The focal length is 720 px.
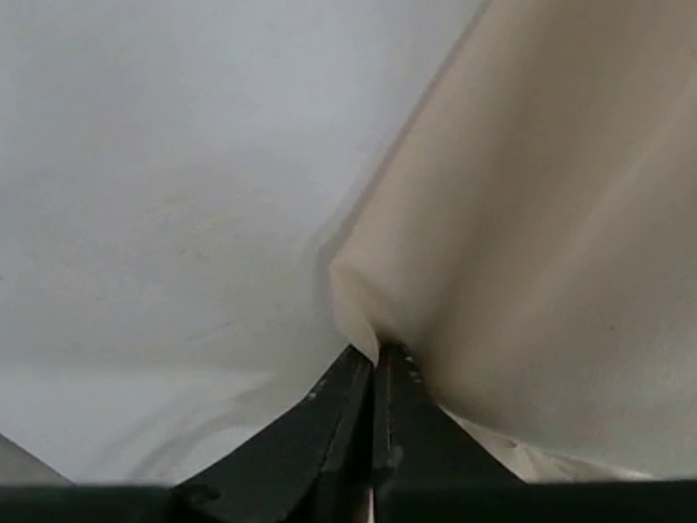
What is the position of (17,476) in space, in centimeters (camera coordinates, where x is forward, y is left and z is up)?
(19.5, 8.9, -5.8)

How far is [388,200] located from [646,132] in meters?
0.044

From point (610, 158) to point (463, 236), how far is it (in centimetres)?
2.8

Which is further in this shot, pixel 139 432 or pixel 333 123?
pixel 139 432

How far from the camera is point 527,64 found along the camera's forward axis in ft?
0.355

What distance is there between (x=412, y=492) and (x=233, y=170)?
0.098 m

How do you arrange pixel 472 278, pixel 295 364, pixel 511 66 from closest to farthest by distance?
1. pixel 511 66
2. pixel 472 278
3. pixel 295 364

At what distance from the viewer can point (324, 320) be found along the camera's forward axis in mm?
147

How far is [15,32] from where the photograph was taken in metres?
0.109

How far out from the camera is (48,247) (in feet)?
0.448

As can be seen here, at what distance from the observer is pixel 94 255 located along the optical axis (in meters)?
0.138

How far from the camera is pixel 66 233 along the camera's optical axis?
134mm

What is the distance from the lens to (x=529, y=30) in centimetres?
10.5

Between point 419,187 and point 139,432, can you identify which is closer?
point 419,187

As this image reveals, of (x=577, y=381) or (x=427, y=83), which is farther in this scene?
(x=577, y=381)

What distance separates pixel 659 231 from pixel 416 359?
5.3 cm

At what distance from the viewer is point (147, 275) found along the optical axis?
14.0cm

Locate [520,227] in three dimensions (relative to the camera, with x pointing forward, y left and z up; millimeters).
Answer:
(124, -30, 6)

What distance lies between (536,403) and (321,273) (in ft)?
0.165

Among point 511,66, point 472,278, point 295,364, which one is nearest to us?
point 511,66

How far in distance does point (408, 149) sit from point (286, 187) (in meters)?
0.023

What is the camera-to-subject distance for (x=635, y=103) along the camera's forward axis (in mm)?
108

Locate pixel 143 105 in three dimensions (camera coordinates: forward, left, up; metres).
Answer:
(0.117, 0.032, 0.025)
